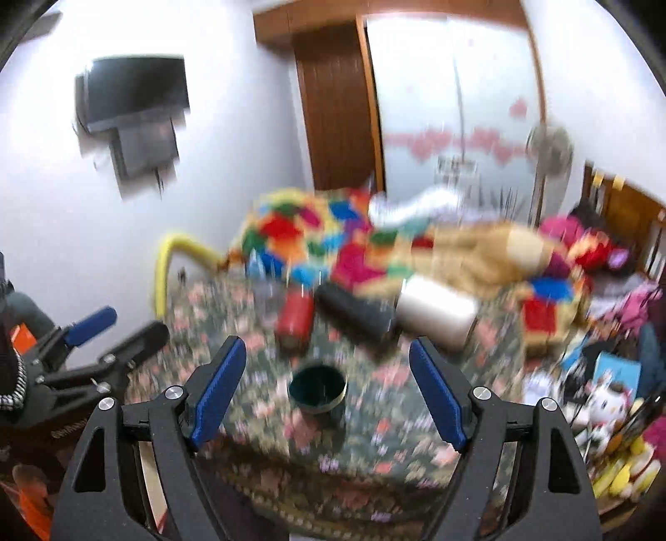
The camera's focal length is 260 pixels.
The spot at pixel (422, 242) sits 84.1 cm from the camera.
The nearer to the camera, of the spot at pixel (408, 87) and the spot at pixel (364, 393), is the spot at pixel (364, 393).
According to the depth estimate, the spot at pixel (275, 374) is 41.0 cm from the camera.
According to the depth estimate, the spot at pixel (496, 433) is 5.1 cm from the camera.
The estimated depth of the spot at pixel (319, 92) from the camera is 235.0 cm.
